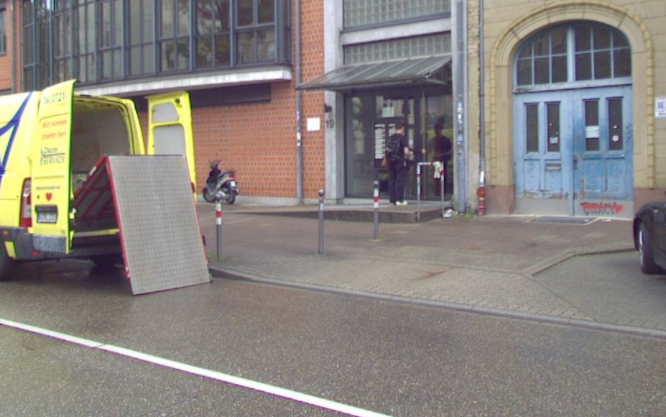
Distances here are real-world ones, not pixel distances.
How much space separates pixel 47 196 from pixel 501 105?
9238 millimetres

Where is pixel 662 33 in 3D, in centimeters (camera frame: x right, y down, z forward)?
(571, -296, 1260)

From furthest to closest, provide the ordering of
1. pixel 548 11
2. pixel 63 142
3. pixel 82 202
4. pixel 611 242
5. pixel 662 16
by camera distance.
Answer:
1. pixel 548 11
2. pixel 662 16
3. pixel 611 242
4. pixel 82 202
5. pixel 63 142

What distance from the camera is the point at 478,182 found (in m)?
14.8

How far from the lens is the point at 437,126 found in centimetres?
1760

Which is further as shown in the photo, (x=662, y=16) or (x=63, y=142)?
(x=662, y=16)

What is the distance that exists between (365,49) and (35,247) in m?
10.0

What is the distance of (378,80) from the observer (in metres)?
14.7

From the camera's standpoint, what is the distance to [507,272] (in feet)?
29.9

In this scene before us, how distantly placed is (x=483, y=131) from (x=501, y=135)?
379 mm

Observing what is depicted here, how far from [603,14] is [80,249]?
9948 millimetres

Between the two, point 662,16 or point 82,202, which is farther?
point 662,16

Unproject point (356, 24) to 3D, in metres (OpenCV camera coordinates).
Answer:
(0.56, -4.23, 16.82)

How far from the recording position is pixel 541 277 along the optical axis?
29.4ft

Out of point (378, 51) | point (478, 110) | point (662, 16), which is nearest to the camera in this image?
point (662, 16)

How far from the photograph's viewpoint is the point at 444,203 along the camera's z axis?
15747 mm

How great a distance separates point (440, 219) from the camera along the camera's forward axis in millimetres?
14305

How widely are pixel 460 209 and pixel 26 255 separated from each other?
8.93 m

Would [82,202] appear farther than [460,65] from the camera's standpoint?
No

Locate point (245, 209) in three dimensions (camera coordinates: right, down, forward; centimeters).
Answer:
(-216, 3, 1751)

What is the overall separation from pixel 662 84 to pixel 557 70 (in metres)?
4.76

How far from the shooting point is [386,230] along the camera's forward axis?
13.0 metres

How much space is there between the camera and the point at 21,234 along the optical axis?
8770 millimetres
